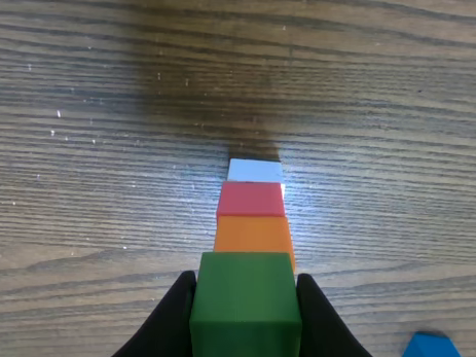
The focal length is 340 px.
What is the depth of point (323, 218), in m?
0.185
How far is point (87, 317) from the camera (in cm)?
22.1
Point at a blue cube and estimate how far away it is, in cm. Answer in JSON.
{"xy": [432, 354], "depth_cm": 20.8}
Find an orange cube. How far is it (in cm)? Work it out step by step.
Pixel: (247, 235)
Edges: (217, 232), (291, 243)
Apparent size = sqrt((291 - 217)^2 + (243 - 232)^2) = 75 px
Real size: about 2.5 cm
Distance = focal length * real size / apparent size = 340 * 2.5 / 75 = 11.3 cm
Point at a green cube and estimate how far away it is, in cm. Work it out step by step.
Pixel: (244, 313)
Edges: (192, 311), (298, 311)
Apparent size = 298 - 192 = 106 px
Real size: about 2.5 cm
Distance = focal length * real size / apparent size = 340 * 2.5 / 106 = 8.0 cm
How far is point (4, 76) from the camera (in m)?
0.155
